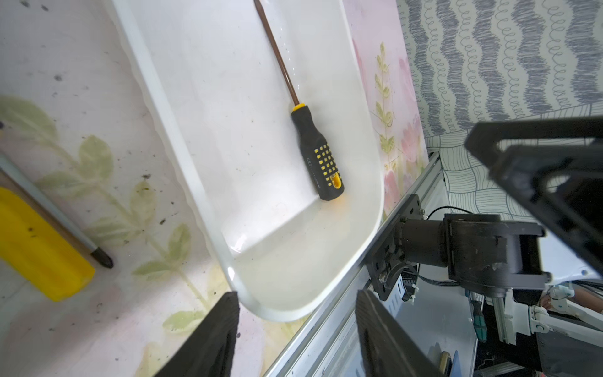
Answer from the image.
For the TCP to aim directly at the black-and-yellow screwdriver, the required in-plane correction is 0.019 m right and 0.018 m up.
